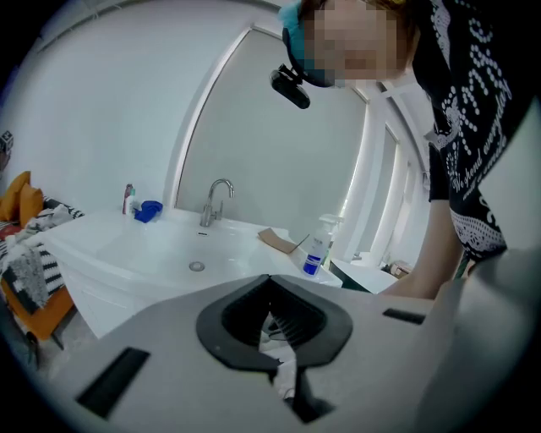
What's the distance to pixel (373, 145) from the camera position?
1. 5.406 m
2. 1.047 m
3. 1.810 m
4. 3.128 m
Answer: 2
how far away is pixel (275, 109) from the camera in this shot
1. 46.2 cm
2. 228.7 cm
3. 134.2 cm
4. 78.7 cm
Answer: 4
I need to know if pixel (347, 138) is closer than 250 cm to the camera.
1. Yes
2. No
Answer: 1
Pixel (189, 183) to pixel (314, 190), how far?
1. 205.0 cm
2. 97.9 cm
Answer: 2
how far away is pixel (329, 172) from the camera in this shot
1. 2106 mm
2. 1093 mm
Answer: 2
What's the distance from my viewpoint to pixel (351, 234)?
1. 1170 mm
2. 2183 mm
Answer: 1
